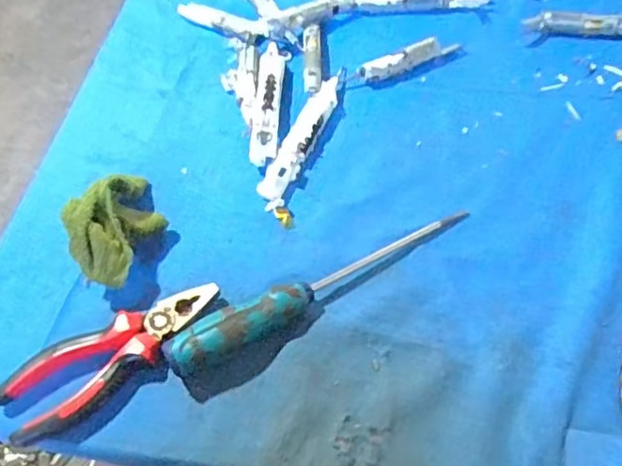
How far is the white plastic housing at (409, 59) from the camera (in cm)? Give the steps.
Endpoints: (365, 81), (457, 44)
Actual size: about 9.5 cm
Size in the image = sqrt((457 - 365)^2 + (81 - 44)^2) = 99 px
Focal length: about 580 px
Distance from the camera = focal length * actual size / size in the image = 580 * 9.5 / 99 = 55.7 cm
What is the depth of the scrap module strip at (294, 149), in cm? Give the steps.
Endpoints: (339, 72), (266, 211)
Actual size: about 13.6 cm
Size in the image = sqrt((339 - 266)^2 + (211 - 72)^2) = 157 px
Distance from the camera = focal length * actual size / size in the image = 580 * 13.6 / 157 = 50.2 cm
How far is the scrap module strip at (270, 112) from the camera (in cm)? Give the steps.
Endpoints: (276, 42), (258, 167)
Actual size: about 11.6 cm
Size in the image = sqrt((276 - 258)^2 + (167 - 42)^2) = 126 px
Distance from the camera = focal length * actual size / size in the image = 580 * 11.6 / 126 = 53.4 cm
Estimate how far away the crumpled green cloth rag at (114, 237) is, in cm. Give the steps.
Endpoints: (71, 256), (151, 197)
Actual size: about 7.6 cm
Size in the image = sqrt((151 - 71)^2 + (256 - 197)^2) = 99 px
Distance from the camera = focal length * actual size / size in the image = 580 * 7.6 / 99 = 44.5 cm
